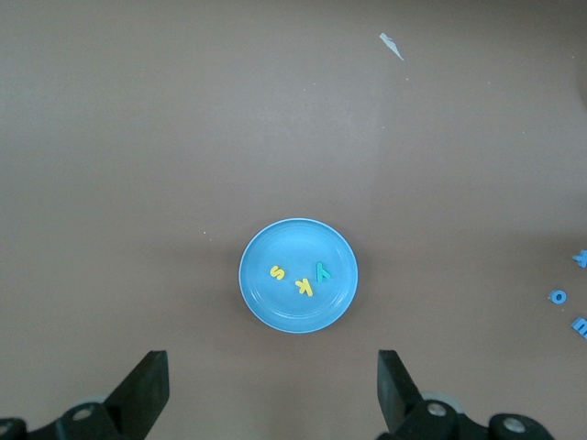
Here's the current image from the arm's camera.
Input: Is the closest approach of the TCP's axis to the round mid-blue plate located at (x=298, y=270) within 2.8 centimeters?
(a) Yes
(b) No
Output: (b)
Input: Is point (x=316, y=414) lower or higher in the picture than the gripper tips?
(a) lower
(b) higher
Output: (a)
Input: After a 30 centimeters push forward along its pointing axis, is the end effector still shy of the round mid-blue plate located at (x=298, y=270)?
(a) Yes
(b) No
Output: (a)
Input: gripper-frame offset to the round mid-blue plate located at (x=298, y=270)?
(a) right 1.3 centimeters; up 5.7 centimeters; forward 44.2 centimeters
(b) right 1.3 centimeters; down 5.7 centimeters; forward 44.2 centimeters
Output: (b)
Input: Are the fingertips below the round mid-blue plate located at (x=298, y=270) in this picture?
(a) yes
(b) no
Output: (a)
